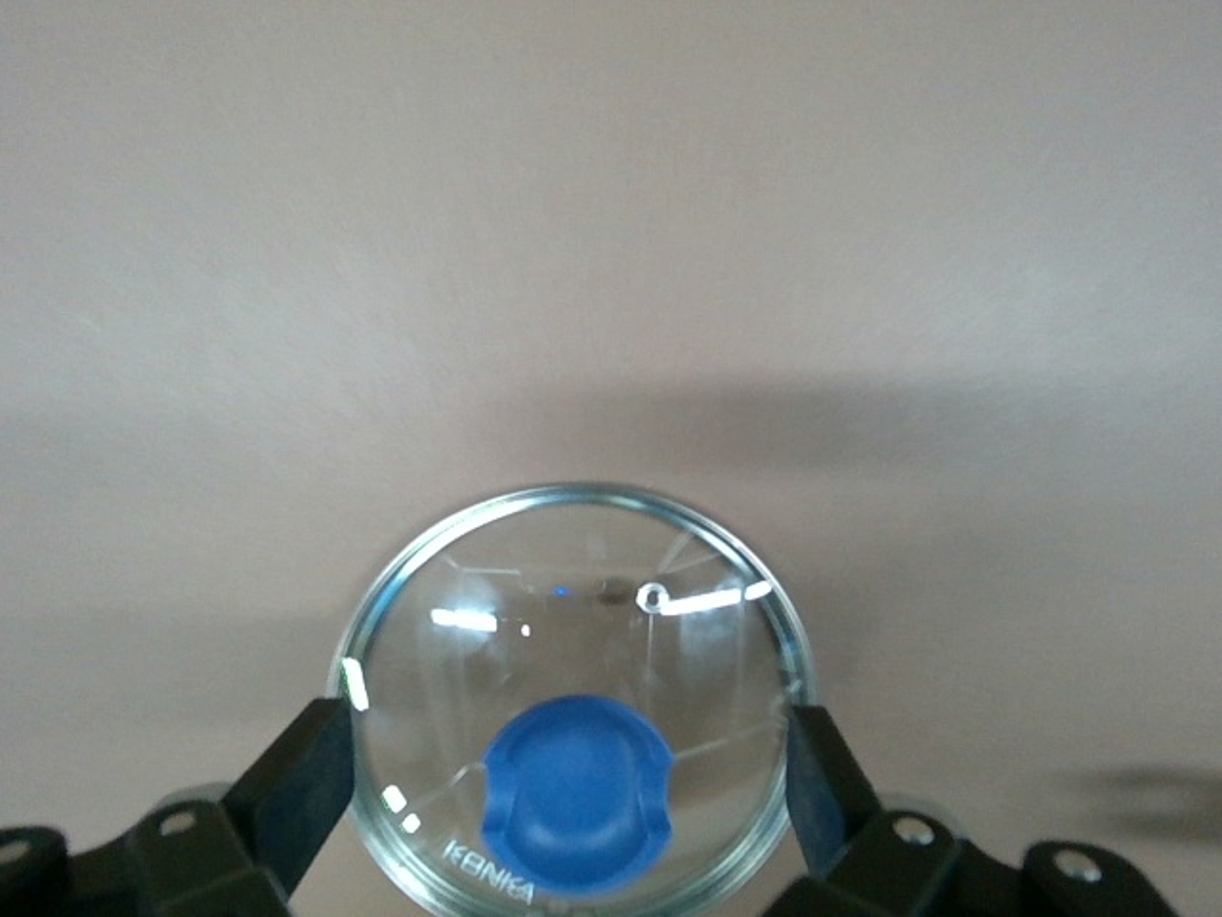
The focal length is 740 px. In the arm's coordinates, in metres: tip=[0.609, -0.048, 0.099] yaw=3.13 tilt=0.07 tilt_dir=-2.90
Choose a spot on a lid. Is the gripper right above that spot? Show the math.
Lid: at (569, 669)
Spot straight below the gripper: (568, 622)
Offset right in the image: about 0.000 m
Offset up in the image: about -0.017 m
Image right, in the arm's axes = (cos(yaw), sin(yaw)) = (cos(3.13), sin(3.13)) = (-1.000, 0.012)
Image up, in the arm's axes = (-sin(yaw), cos(yaw)) = (-0.012, -1.000)
Move = offset right * image right + offset up * image up = 0.000 * (-1.000, 0.012) + (-0.017) * (-0.012, -1.000) = (0.000, 0.017) m
Goal = tip + move = (0.609, -0.048) + (0.000, 0.017) = (0.609, -0.031) m
Distance to move = sqrt(0.000^2 + 0.017^2) = 0.017 m
Lined up (within 0.02 m)? 0.017 < 0.02, so yes
